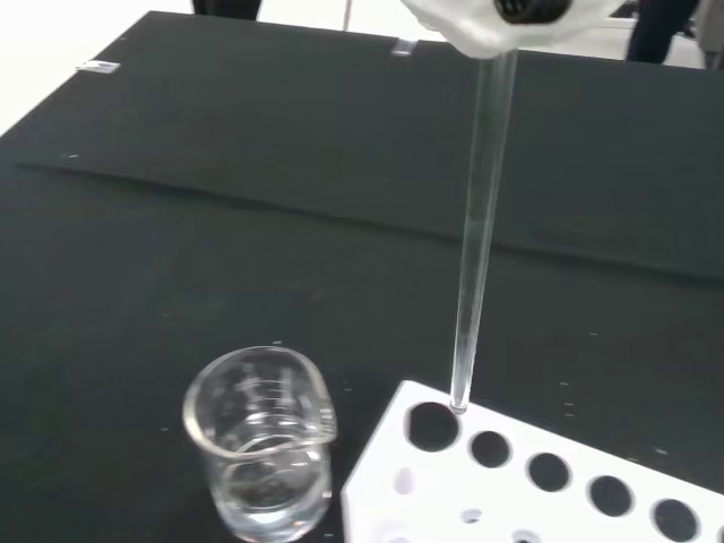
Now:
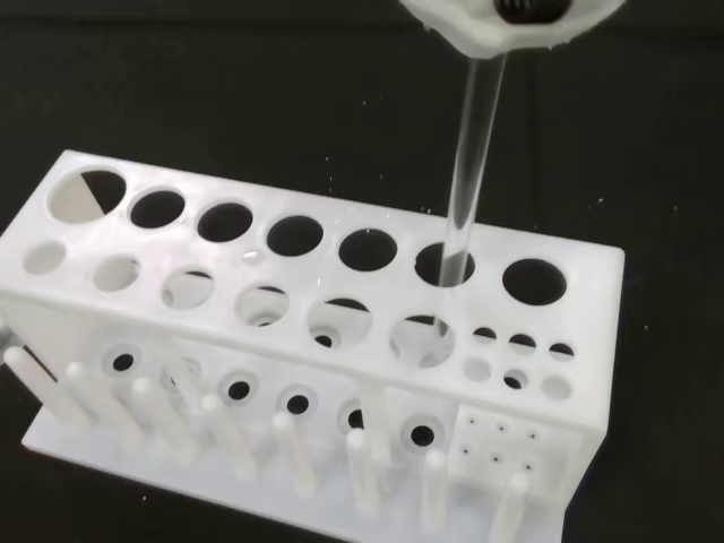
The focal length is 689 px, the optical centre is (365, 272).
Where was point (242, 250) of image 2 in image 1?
[573, 504]
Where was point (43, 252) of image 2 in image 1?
[403, 474]
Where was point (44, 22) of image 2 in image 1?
[311, 217]
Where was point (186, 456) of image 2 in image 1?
out of view
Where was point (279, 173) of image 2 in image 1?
[524, 392]
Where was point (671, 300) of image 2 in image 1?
out of view
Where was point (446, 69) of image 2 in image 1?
[666, 314]
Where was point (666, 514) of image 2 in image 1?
out of view
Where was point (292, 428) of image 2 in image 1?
out of view
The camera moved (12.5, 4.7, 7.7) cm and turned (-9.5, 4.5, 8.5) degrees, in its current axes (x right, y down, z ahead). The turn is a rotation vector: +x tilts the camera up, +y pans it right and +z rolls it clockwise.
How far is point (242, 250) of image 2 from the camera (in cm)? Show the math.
In image 1: (573, 504)
Lens distortion: small
Without the rotation = (573, 504) rotated by (9.5, -4.5, -8.5) degrees = (531, 352)
Parallax in x = 531 - 242 = 289 px
Pixels from centre = 531 - 365 = 166 px
Depth = (focal length × move right - pixels from centre × move ahead) / parallax = (689 × 12.5 - 166 × 7.7) / 289 = (8612.5 - 1278.2) / 289 = 7334.3 / 289 = 25.4 cm
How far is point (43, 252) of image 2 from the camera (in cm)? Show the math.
In image 1: (403, 474)
Lens distortion: small
Without the rotation = (403, 474) rotated by (9.5, -4.5, -8.5) degrees = (369, 351)
Parallax in x = 369 - 43 = 326 px
Pixels from centre = 369 - 365 = 4 px
Depth = (focal length × move right - pixels from centre × move ahead) / parallax = (689 × 12.5 - 4 × 7.7) / 326 = (8612.5 - 30.8) / 326 = 8581.7 / 326 = 26.3 cm
